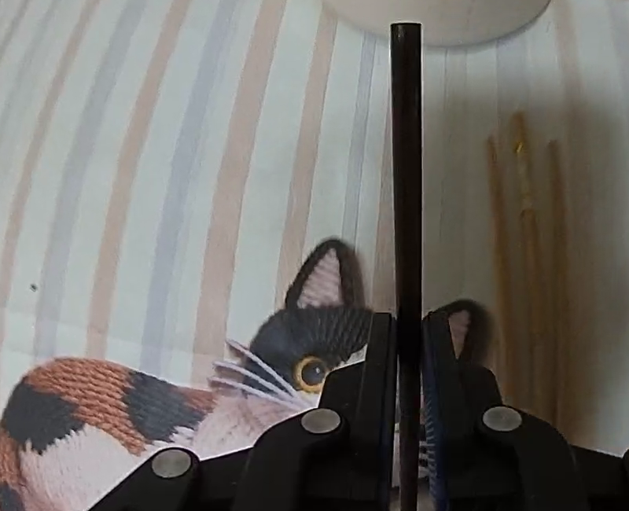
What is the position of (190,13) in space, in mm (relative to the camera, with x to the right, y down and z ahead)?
(-81, -142, 260)

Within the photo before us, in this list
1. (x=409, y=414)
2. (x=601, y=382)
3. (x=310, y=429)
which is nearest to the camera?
(x=310, y=429)

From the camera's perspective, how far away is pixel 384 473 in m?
0.070

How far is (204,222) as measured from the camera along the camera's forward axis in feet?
0.754

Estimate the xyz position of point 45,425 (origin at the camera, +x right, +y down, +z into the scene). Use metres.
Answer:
(-0.149, 0.094, 0.222)

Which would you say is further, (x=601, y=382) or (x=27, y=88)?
(x=27, y=88)

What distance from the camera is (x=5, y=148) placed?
262 mm

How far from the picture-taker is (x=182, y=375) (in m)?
0.217

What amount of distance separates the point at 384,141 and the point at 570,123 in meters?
0.098

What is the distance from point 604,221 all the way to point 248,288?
0.566 ft

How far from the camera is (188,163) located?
0.238 metres

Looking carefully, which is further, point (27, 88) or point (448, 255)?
point (27, 88)

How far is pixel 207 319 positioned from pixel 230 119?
3.97 inches

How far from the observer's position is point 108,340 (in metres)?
0.225

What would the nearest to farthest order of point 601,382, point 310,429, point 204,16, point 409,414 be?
point 310,429
point 409,414
point 601,382
point 204,16

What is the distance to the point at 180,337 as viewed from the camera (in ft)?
0.723

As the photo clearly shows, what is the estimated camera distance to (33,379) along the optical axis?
0.228 m

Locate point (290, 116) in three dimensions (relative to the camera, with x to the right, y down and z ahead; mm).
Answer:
(-13, -69, 235)

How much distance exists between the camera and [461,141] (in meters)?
0.220

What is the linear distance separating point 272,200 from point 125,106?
0.358ft

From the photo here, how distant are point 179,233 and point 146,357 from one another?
0.062 metres

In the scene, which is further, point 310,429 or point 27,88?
point 27,88

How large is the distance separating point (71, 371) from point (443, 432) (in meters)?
0.214
